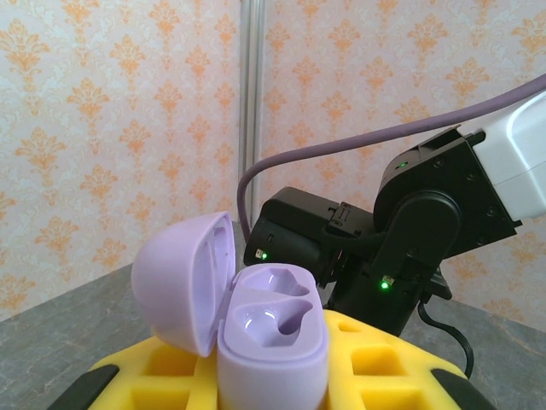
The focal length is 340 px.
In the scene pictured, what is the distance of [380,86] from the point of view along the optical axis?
58.9cm

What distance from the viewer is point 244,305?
6.5cm

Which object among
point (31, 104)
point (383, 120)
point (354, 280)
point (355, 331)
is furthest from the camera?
point (383, 120)

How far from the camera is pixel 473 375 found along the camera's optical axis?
0.406 meters

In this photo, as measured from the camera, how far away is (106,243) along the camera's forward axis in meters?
0.555

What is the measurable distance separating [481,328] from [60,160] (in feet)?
2.135

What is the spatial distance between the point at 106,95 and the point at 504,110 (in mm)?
499

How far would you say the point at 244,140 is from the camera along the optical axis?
29.84 inches

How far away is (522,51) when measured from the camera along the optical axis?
47.0cm

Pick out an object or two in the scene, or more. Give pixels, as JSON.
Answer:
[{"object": "pale purple charging case", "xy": [273, 342]}]

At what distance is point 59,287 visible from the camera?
1.660ft

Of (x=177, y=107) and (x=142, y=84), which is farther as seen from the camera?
(x=177, y=107)

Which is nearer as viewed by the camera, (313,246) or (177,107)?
(313,246)

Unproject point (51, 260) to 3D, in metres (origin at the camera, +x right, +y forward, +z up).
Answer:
(-0.318, 0.488, -0.081)

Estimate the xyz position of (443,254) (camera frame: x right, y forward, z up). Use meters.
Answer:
(0.094, 0.179, -0.026)

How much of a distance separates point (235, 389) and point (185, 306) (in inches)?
0.63

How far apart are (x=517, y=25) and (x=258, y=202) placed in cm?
56.8

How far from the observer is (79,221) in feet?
1.671
